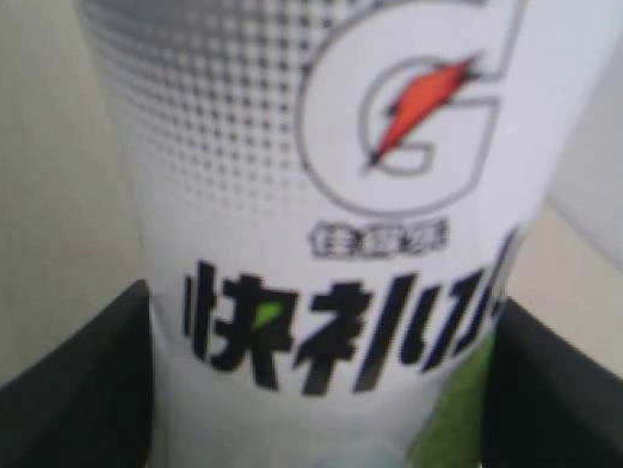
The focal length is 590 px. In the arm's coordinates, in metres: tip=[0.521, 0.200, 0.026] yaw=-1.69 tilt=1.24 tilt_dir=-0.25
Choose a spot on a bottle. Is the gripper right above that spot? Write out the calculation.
Bottle: at (349, 80)
Going straight down, the gripper lands at: (218, 461)
Error right in the image ≈ -0.026 m (measured in the arm's xy plane; from this camera angle, the point appears right of the landing spot)
Error up in the image ≈ -0.022 m (measured in the arm's xy plane; from this camera angle, the point appears above the landing spot)
Image right, in the arm's axes = (cos(yaw), sin(yaw)) = (cos(-1.69), sin(-1.69)) = (-0.119, -0.993)
Image up, in the arm's axes = (-sin(yaw), cos(yaw)) = (0.993, -0.119)
Move = error right · image right + error up · image up = -0.026 · (-0.119, -0.993) + (-0.022) · (0.993, -0.119) = (-0.019, 0.028) m
New position = tip + move = (0.521, 0.200) + (-0.019, 0.028) = (0.502, 0.228) m
Distance to move = √((-0.019)² + 0.028²) = 0.034 m
Lined up (within 0.02 m)? 0.034 ≥ 0.02, so no
